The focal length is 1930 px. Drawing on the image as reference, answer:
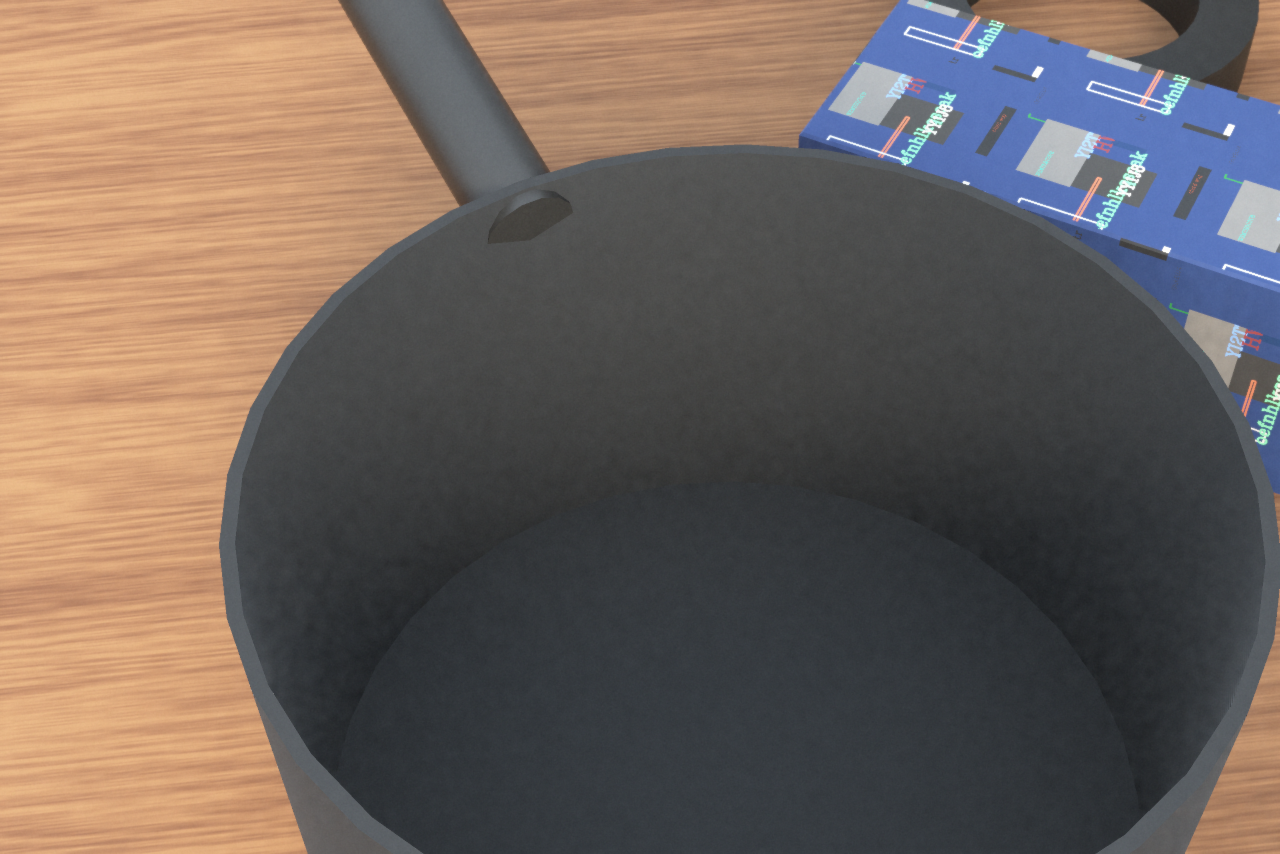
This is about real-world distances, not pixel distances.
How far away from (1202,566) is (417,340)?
0.177 meters

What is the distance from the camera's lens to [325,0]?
66.8 cm

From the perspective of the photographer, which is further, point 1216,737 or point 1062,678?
point 1062,678

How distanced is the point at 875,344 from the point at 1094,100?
0.105 m

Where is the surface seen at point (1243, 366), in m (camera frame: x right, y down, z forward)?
(0.153, -0.015, 0.489)

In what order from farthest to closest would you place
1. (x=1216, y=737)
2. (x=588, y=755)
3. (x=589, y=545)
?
(x=589, y=545), (x=588, y=755), (x=1216, y=737)

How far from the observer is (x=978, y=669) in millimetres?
473

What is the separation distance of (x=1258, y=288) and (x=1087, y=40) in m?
0.200

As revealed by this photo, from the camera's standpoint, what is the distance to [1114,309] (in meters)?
0.409

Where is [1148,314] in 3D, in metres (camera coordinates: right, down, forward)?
(0.105, -0.023, 0.400)

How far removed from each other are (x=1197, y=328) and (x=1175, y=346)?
3.90 inches

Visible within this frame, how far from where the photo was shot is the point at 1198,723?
0.395 m

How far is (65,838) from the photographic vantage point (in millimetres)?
451

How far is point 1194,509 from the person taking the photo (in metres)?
0.401

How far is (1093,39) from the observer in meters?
0.646

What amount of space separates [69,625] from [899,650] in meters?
0.210

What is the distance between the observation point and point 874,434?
48.9cm

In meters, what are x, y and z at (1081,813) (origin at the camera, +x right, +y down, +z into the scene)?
(0.102, 0.089, 0.446)

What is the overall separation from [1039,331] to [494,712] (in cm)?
15.8

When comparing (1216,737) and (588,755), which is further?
(588,755)

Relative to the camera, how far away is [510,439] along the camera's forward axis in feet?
1.568

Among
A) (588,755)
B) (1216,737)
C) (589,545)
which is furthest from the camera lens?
(589,545)
